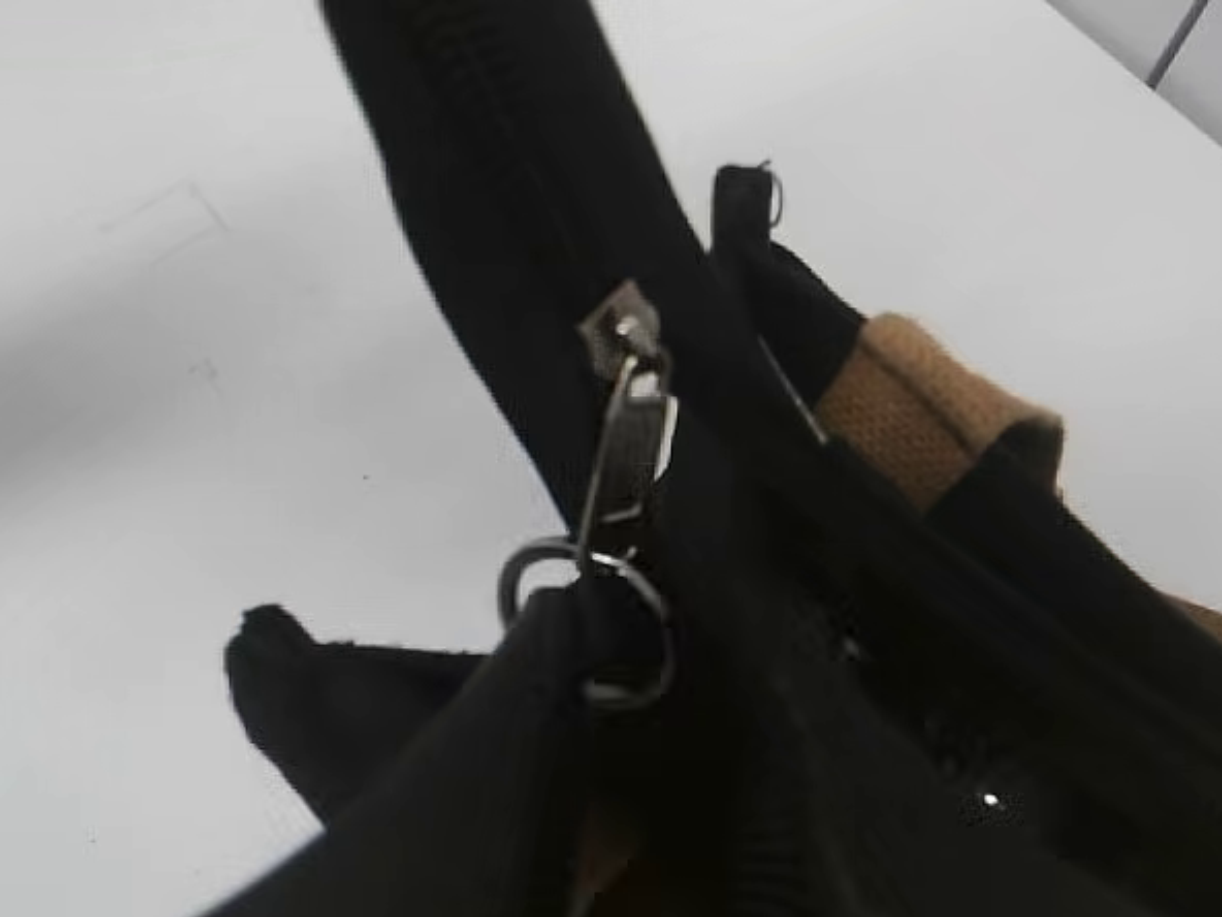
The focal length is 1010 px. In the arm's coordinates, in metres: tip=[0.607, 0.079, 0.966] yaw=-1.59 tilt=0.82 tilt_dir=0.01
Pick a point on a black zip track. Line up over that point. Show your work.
Black zip track: pixel (498, 188)
Where the gripper would land: (655, 670)
Error right in the image ≈ -0.014 m
Error up in the image ≈ 0.035 m
Image right, in the arm's axes = (cos(yaw), sin(yaw)) = (cos(-1.59), sin(-1.59)) = (-0.019, -1.000)
Image up, in the arm's axes = (-sin(yaw), cos(yaw)) = (1.000, -0.019)
Move = error right × image right + error up × image up = -0.014 × (-0.019, -1.000) + 0.035 × (1.000, -0.019) = (0.035, 0.013) m
Target = tip + move = (0.607, 0.079) + (0.035, 0.013) = (0.642, 0.092) m
Distance to move = √(0.035² + 0.013²) = 0.037 m
Already lined up (within 0.02 m)? 0.037 ≥ 0.02, so no
